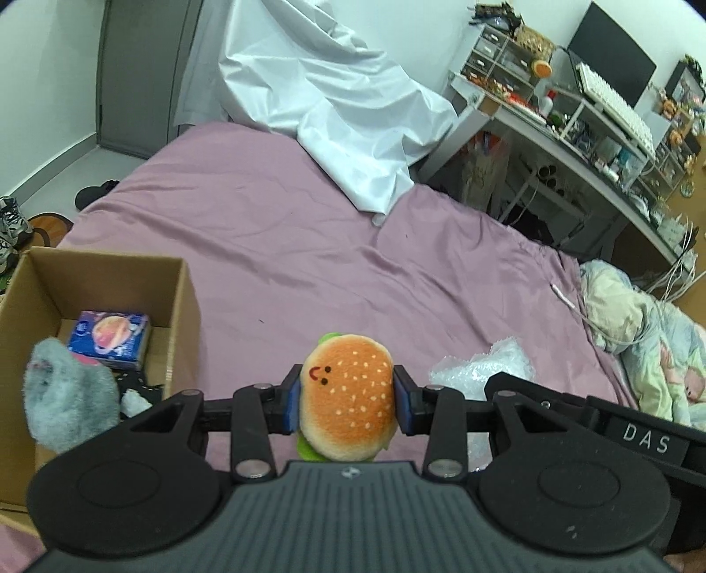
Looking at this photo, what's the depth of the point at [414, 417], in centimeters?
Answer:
9.7 centimeters from the camera.
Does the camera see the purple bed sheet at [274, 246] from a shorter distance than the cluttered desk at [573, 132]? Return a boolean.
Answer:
True
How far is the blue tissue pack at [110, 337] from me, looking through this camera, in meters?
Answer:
Somewhere near 0.204 meters.
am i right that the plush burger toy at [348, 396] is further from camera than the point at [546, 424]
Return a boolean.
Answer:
True
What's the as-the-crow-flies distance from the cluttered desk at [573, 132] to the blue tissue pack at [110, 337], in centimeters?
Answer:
They're about 103.5 centimeters apart.
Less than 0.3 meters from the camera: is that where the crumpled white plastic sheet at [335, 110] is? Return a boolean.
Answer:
False
